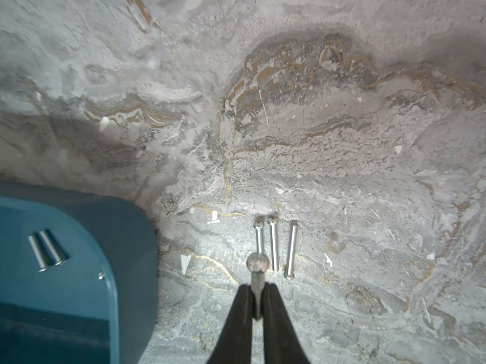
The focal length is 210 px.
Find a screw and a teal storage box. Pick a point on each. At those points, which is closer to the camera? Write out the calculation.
Screw: pixel (288, 272), depth: about 17.1 cm
Teal storage box: pixel (74, 313), depth: about 20.0 cm
Comparison: 17.1 < 20.0
Answer: screw
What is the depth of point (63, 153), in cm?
18.3
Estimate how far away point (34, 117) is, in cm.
18.1
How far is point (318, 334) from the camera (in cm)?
18.3
